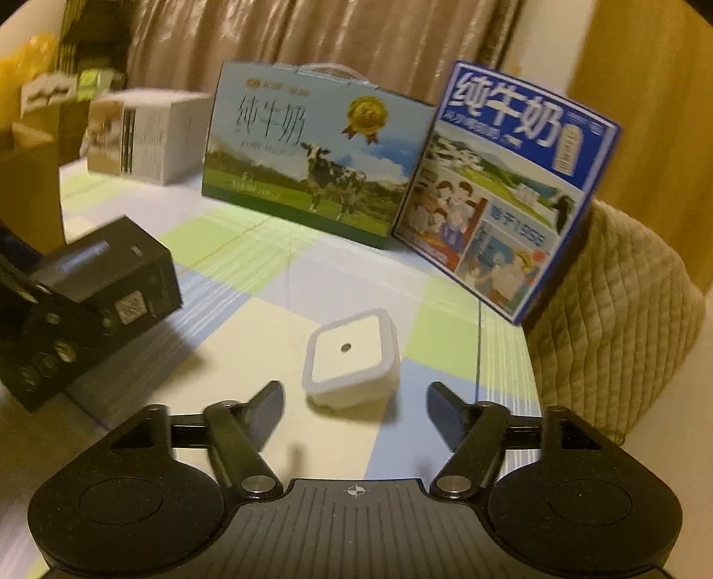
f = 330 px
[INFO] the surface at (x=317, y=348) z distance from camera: 22.7 centimeters.
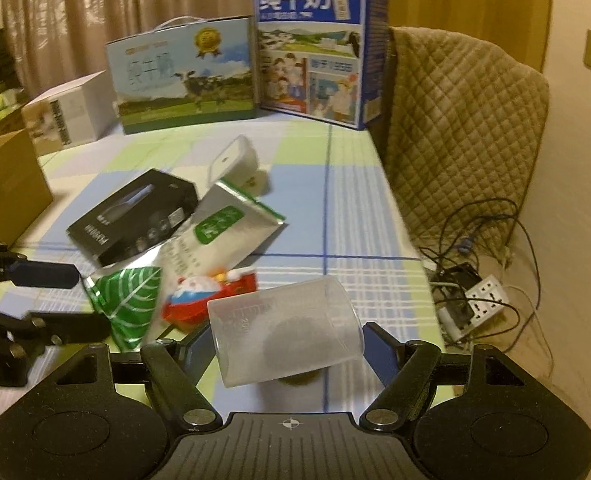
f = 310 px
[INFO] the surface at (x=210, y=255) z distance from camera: 25.1 centimeters.
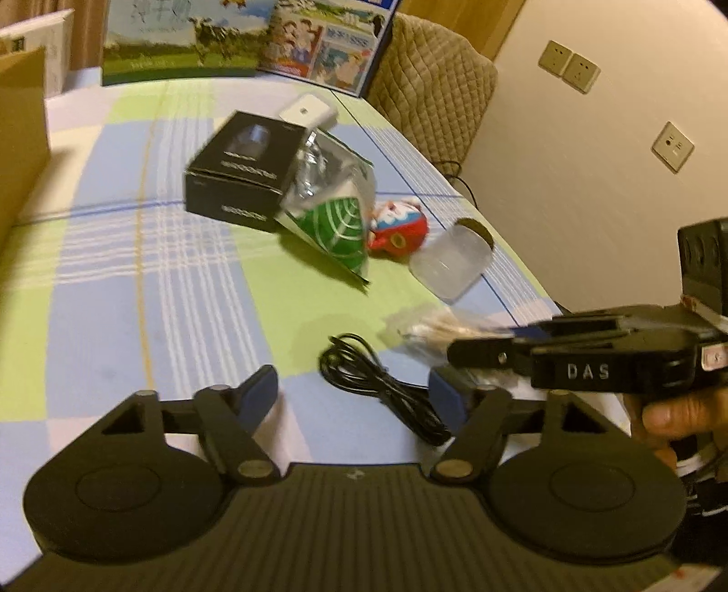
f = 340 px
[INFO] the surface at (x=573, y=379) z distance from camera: 12.9 centimeters.
